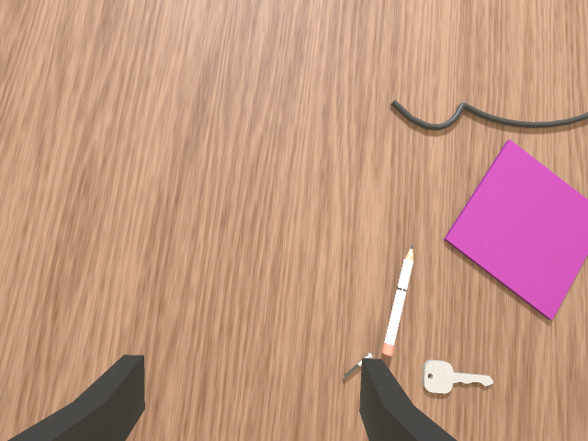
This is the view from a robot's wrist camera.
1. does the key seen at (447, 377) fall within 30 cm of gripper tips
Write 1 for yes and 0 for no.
1
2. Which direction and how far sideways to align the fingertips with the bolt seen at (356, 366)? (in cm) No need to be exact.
From here, 7 cm to the right.
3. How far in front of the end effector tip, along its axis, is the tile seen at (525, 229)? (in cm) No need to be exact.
About 16 cm, forward only.
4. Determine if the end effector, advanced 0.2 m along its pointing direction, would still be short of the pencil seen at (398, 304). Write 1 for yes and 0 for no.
0
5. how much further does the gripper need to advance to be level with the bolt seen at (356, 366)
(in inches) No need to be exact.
5 in from the fingertips.
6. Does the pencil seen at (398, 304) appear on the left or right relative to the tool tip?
Easy: right.
